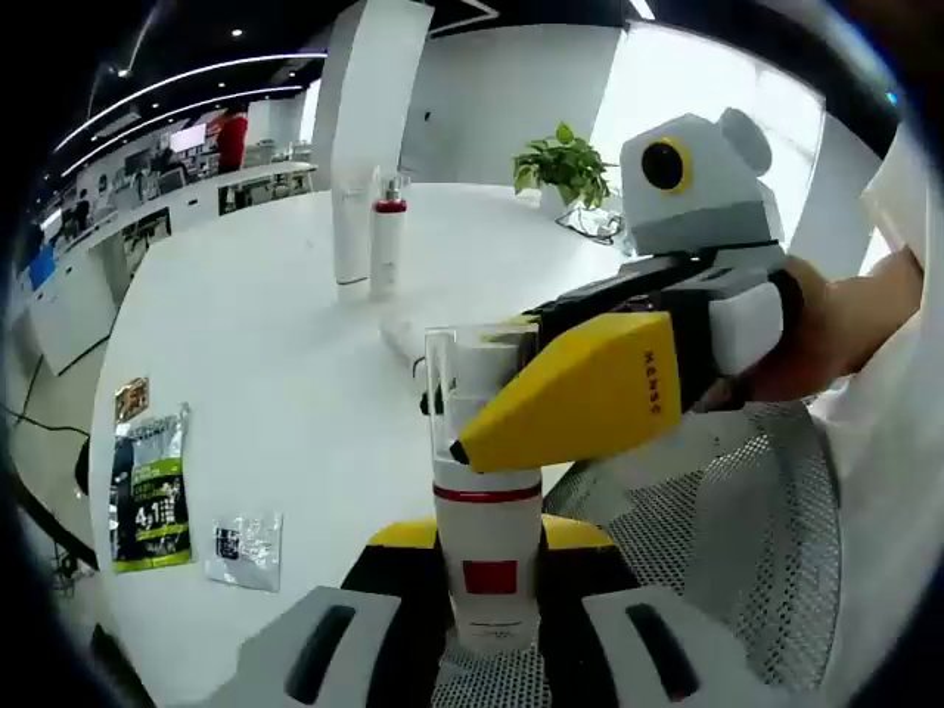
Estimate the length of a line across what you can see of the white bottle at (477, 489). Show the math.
True span ≈ 2.8 cm
Edges: (433, 491), (540, 488)
Apparent span = √((540 − 433)² + (491 − 488)²) = 107 px
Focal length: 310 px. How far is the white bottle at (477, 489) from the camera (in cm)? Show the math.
Distance from the camera = focal length × true span ÷ apparent span = 310 × 2.8 ÷ 107 = 8.1 cm
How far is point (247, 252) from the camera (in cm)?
44.5
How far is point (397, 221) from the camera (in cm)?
33.2
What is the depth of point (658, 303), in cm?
6.8
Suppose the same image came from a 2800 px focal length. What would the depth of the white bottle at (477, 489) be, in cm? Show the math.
Distance from the camera = focal length × true span ÷ apparent span = 2800 × 2.8 ÷ 107 = 73.3 cm
